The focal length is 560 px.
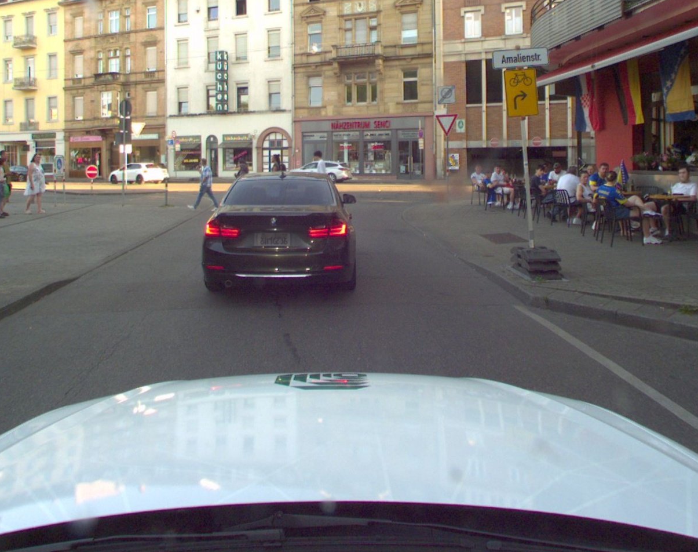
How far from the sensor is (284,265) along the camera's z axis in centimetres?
583

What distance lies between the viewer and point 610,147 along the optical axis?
13347 millimetres

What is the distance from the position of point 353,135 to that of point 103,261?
32.7 m

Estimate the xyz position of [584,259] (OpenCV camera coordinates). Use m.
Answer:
(3.43, -0.28, 8.57)

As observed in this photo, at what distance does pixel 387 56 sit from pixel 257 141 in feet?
39.4

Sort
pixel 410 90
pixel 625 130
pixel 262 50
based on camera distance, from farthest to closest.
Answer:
pixel 410 90, pixel 262 50, pixel 625 130

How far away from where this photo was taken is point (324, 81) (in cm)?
3973

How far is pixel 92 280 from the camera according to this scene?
301 inches

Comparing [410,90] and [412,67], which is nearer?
[412,67]

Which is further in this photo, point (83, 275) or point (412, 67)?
point (412, 67)

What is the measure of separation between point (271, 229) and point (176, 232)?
24.1 ft

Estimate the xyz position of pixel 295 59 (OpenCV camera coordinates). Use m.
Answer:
(-4.09, -16.01, 40.13)

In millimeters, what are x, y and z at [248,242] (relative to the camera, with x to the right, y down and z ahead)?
(-1076, -361, 5957)

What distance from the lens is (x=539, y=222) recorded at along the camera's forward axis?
43.2ft

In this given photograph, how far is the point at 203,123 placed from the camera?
43.7 metres

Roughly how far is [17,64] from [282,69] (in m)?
28.4

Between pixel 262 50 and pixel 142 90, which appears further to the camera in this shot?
pixel 142 90

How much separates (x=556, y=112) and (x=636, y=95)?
2578cm

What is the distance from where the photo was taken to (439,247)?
410 inches

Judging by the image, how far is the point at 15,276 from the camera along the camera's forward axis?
7.39 metres

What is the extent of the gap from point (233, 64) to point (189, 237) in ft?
113

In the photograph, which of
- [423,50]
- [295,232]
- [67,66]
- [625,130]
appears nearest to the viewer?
[295,232]

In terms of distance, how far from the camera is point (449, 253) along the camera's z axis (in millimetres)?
9795
